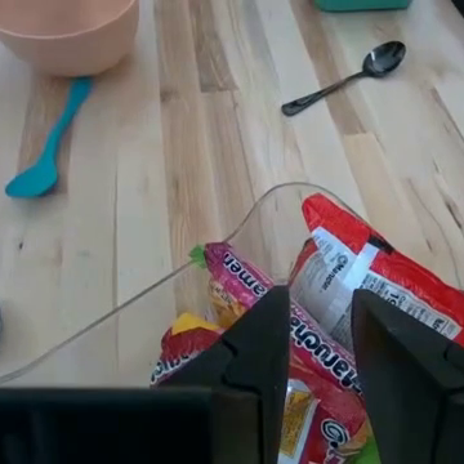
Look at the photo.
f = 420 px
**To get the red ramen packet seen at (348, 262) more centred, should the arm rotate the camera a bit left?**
no

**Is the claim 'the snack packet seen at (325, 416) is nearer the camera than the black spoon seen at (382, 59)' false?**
no

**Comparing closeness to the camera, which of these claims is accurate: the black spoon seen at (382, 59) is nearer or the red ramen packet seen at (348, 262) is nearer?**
the red ramen packet is nearer

